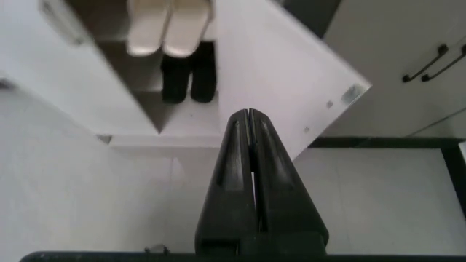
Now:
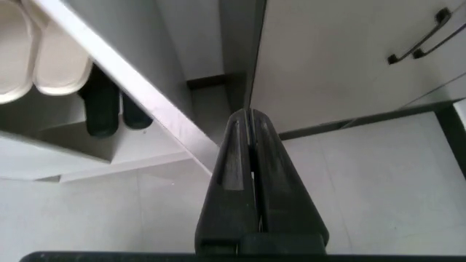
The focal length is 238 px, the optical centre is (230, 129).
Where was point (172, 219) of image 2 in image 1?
[196, 194]
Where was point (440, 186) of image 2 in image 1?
[440, 218]
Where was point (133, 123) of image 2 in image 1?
[197, 97]
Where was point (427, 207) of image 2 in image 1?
[425, 235]
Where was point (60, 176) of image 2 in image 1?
[110, 137]
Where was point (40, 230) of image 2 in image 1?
[85, 180]
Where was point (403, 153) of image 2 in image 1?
[409, 180]
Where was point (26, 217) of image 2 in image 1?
[76, 168]
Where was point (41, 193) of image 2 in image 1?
[92, 150]
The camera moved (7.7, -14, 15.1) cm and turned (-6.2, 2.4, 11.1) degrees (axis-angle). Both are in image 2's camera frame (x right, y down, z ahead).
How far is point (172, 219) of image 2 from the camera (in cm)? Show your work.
In image 1: (196, 194)
Lens distortion: small
With the camera's turn undone = (196, 194) rotated by (6.2, -2.4, -11.1) degrees = (197, 174)
Disparity in y = 174 - 219 = -45 px
Pixels from centre = 174 - 129 = 45 px
Depth = (focal length * move down - pixels from centre * move ahead) / disparity = (238 * (-14) - 45 * 15.1) / (-45) = (-3332 - 679.5) / (-45) = -4011.5 / (-45) = 89.1 cm
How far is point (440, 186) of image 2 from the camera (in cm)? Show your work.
In image 1: (440, 218)
Lens distortion: small
With the camera's turn undone = (440, 218) rotated by (6.2, -2.4, -11.1) degrees = (428, 149)
Disparity in y = 149 - 186 = -37 px
Pixels from centre = 149 - 129 = 20 px
Depth = (focal length * move down - pixels from centre * move ahead) / disparity = (238 * (-14) - 20 * 15.1) / (-37) = (-3332 - 302) / (-37) = -3634 / (-37) = 98.2 cm
